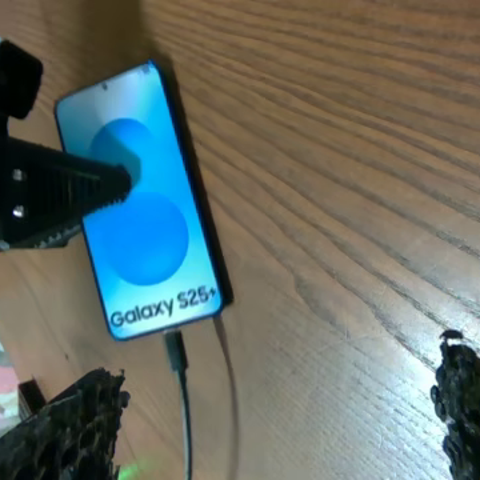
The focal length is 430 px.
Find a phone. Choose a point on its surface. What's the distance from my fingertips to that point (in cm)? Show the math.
Where the fingertips would meet: pixel (260, 396), depth: about 9.5 cm
Phone: pixel (160, 272), depth: about 26.1 cm
Ahead = object depth - fingertip depth = 26.1 - 9.5 = 16.6 cm
Right of the fingertips: about -6.0 cm
Down from the fingertips: about -1.4 cm
Straight-line distance = sqrt(ahead^2 + right^2 + down^2) = sqrt(16.6^2 + (-6.0)^2 + (-1.4)^2) = 17.7 cm
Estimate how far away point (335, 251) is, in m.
0.190
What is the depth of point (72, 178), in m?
0.254
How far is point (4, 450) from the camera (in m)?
0.063
